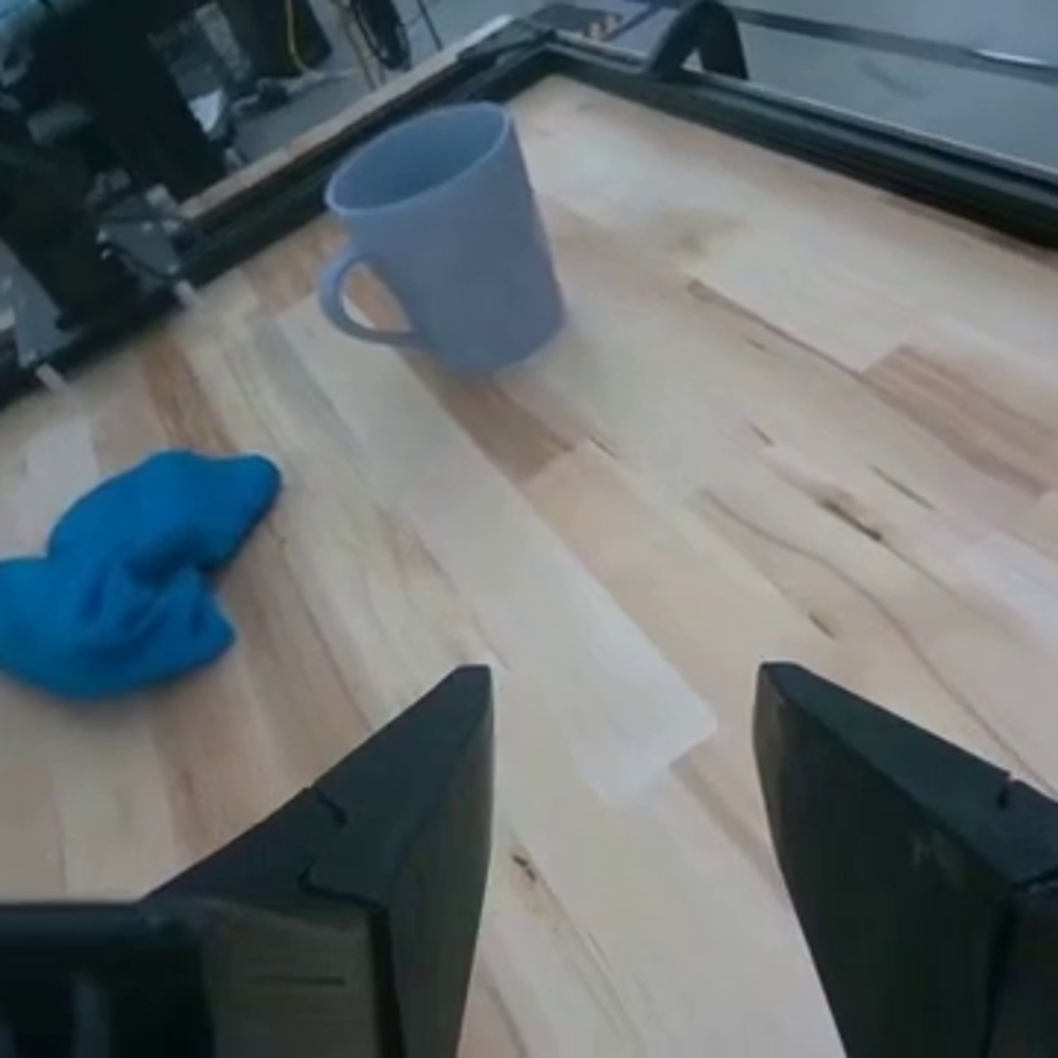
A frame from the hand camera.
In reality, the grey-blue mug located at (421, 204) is 10.4cm wide.
